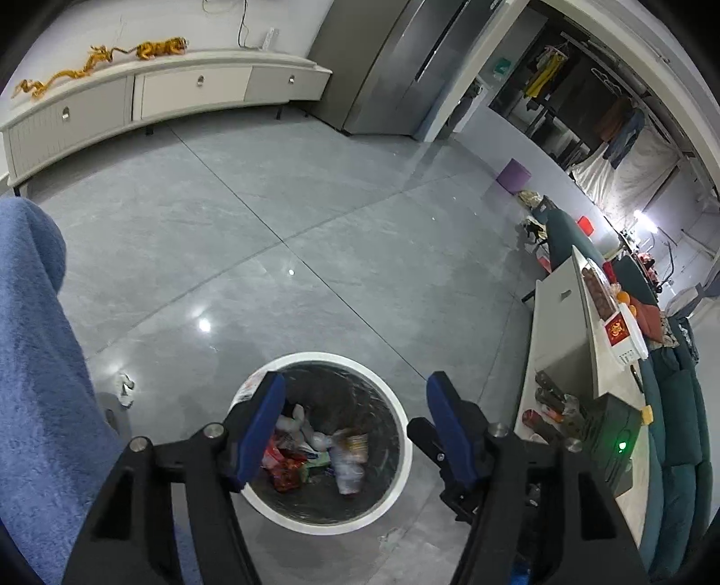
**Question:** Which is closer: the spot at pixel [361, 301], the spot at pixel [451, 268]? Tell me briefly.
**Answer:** The spot at pixel [361, 301], it seems.

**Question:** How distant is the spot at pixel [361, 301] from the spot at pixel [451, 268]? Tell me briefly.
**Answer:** roughly 20.7 inches

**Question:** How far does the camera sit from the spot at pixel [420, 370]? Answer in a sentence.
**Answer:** I'd say 30.6 inches.

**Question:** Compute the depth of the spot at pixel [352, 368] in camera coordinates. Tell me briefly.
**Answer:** 15.4 inches or so.

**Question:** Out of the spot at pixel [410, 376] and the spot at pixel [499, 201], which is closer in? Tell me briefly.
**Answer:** the spot at pixel [410, 376]

